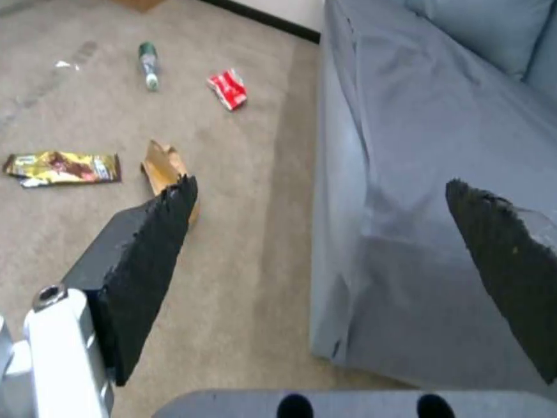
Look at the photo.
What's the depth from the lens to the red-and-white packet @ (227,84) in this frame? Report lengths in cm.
106
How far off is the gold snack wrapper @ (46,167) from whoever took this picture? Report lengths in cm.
63
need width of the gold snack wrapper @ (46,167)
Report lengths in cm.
6
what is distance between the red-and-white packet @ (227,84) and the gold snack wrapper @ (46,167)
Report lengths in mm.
561
